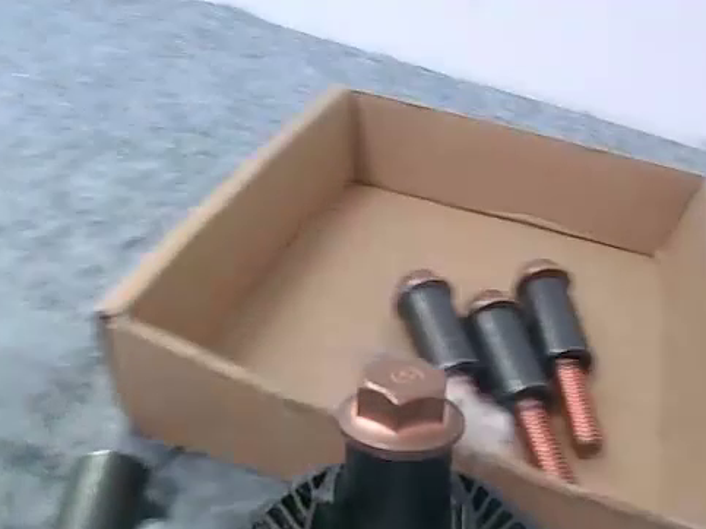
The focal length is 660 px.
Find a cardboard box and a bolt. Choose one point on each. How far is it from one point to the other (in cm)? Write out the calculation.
Cardboard box: at (240, 332), depth ≈ 21.2 cm
Bolt: at (543, 288), depth ≈ 21.9 cm
Difference across the image ≈ 10.0 cm
Depth difference = 21.9 − 21.2 = 0.7 cm
Distance = √(difference across the image² + depth difference²) = √(10.0² + 0.7²) = 10.0 cm
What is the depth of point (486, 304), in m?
0.208
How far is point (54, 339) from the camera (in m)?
0.203
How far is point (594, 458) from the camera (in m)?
0.196
